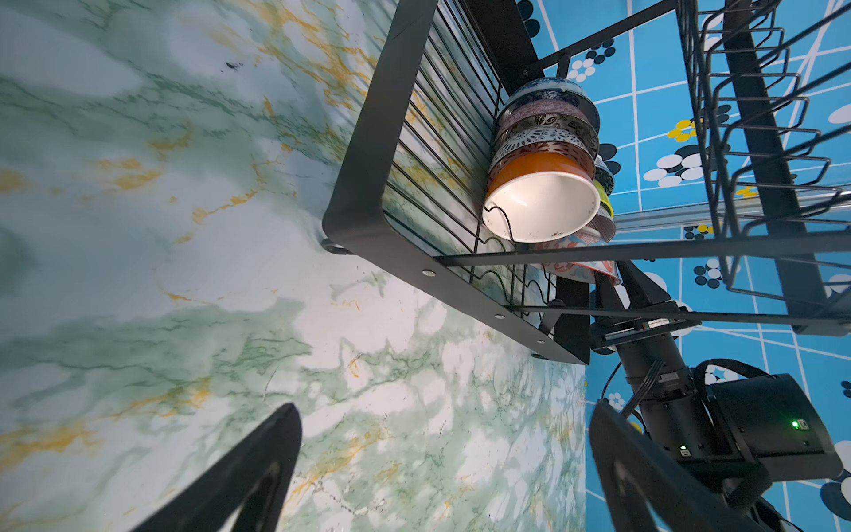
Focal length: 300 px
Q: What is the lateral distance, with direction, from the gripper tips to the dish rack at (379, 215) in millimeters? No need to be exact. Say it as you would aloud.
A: Left: twenty-eight millimetres.
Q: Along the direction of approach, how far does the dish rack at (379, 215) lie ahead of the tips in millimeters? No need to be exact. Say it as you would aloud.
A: Sixty-seven millimetres.
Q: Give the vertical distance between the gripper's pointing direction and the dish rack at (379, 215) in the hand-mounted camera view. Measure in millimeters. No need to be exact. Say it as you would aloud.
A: Up: forty millimetres.
